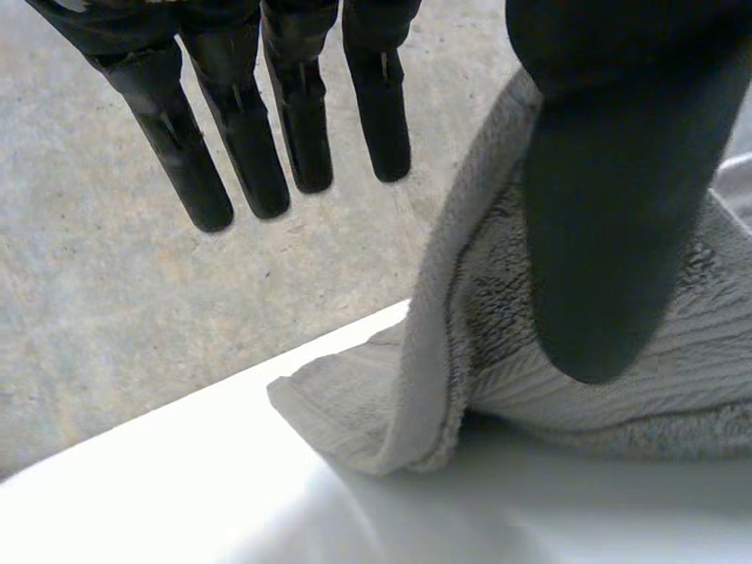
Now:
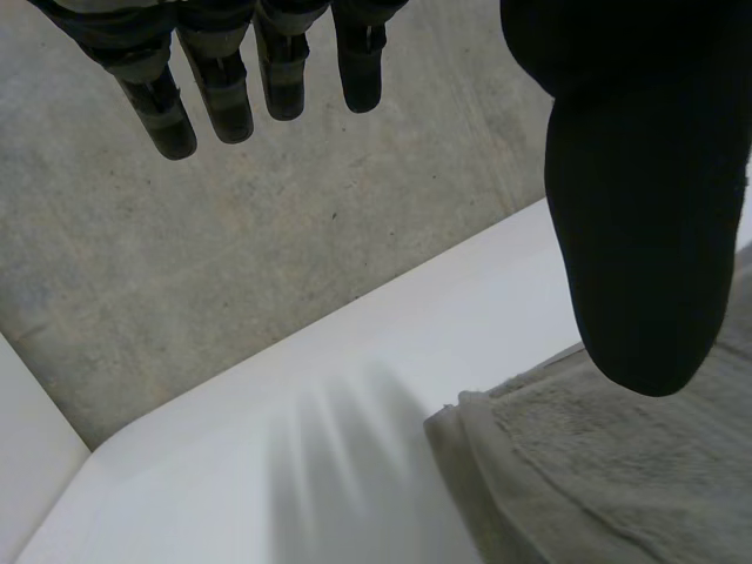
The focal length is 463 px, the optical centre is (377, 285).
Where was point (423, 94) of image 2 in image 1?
[358, 178]
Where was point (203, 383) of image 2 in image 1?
[121, 425]
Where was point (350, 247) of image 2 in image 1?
[281, 304]
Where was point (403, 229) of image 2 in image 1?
[332, 292]
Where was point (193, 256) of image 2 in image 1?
[129, 300]
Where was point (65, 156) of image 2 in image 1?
[19, 197]
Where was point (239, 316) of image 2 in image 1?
[167, 361]
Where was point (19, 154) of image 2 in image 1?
out of view
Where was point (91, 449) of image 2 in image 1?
out of view
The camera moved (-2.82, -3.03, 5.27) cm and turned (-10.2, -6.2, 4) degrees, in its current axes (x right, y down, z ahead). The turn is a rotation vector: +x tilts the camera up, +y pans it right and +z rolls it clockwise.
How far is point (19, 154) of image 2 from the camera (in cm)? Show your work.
In image 1: out of view, so can't triangulate
Depth ≈ 45.1 cm
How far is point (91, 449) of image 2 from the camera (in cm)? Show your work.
In image 1: out of view, so can't triangulate
Depth ≈ 50.2 cm
